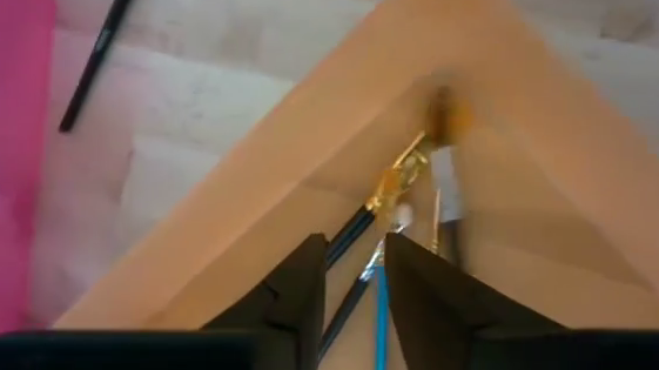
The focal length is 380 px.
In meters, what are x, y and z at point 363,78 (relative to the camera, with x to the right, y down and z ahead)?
(0.016, -0.049, 0.176)

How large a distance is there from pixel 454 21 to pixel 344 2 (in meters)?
0.051

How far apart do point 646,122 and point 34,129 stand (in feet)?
1.016

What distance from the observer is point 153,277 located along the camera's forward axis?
21.5cm

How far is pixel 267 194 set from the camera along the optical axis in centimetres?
19.1

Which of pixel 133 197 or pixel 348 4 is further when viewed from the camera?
pixel 133 197

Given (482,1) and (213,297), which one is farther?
(213,297)

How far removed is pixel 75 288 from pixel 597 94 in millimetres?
290

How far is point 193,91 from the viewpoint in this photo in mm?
201

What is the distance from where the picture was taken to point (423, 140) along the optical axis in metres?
0.167

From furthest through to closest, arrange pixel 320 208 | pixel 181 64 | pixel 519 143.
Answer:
1. pixel 181 64
2. pixel 320 208
3. pixel 519 143

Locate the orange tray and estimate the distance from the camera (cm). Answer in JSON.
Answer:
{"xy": [506, 142], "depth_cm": 15.8}

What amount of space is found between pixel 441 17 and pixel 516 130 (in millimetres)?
59

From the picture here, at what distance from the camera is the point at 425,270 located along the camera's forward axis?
0.080 meters

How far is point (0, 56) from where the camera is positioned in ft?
0.653

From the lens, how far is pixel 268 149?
190 mm

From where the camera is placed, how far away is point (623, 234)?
0.483 feet

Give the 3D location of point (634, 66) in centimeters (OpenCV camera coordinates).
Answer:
(11.8, -4.6, 14.7)
